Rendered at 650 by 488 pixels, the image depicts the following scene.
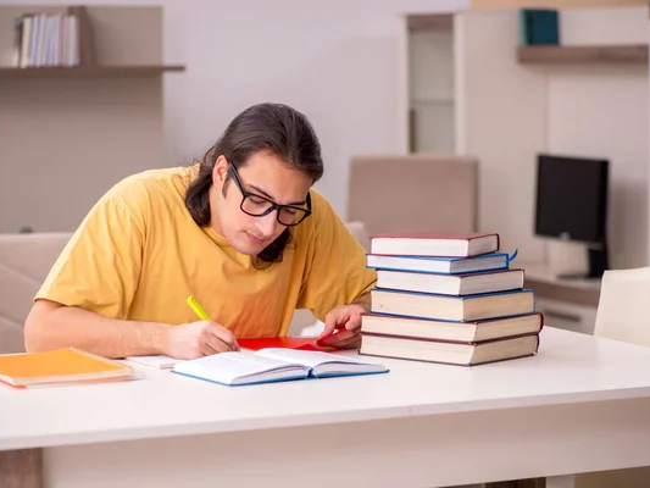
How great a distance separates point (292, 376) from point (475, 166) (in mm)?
3693

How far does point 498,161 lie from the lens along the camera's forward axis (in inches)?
237

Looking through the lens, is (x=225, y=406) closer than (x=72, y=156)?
Yes

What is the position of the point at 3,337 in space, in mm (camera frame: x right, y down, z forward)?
(-864, 250, 3069)

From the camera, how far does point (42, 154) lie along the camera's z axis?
5675 millimetres

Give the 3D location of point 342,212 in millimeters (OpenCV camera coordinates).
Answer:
(100, -182, 6659)

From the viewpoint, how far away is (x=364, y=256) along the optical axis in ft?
8.30

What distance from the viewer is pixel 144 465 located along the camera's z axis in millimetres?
1502

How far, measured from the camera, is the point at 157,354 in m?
2.03

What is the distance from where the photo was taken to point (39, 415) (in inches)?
60.5

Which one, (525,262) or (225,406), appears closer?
(225,406)

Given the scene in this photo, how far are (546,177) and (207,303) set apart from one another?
373cm

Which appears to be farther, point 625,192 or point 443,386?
point 625,192

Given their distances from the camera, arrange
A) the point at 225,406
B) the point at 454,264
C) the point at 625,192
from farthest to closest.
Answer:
the point at 625,192 → the point at 454,264 → the point at 225,406

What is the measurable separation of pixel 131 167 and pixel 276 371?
4.15 metres

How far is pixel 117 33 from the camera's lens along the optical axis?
5.70 meters

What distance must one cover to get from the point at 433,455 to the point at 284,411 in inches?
9.6

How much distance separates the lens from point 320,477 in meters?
1.58

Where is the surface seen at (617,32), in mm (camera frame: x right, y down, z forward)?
(1478, -1069, 5743)

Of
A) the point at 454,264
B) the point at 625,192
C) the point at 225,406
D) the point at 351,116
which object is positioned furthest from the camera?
the point at 351,116

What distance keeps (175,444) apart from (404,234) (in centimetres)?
71

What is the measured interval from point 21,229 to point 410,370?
12.0ft

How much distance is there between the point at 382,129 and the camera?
22.1ft
